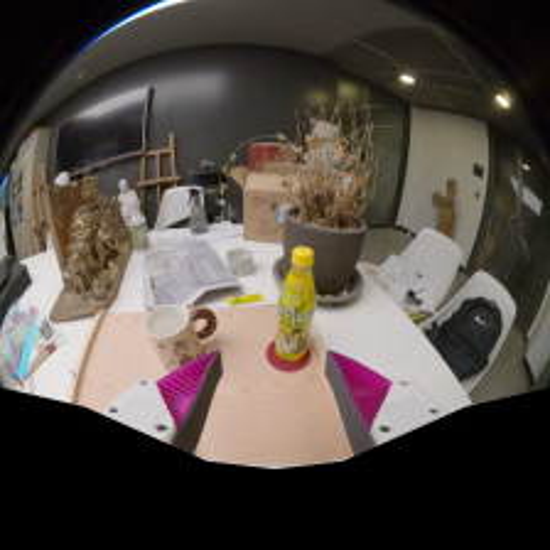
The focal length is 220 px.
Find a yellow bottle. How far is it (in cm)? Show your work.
Position in the image: (298, 295)
Opposite edges: (278, 300), (312, 307)
Size in pixels = sqrt((312 - 278)^2 + (307 - 300)^2) = 35 px
Actual size ≈ 5.4 cm
Depth = focal length * actual size / size in pixels = 220 * 5.4 / 35 = 33.9 cm
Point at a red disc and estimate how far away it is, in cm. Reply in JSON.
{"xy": [278, 364], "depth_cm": 39.2}
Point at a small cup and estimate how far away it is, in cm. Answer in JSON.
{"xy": [170, 320], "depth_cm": 36.6}
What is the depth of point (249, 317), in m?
0.50
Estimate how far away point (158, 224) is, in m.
1.67
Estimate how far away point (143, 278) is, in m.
0.59
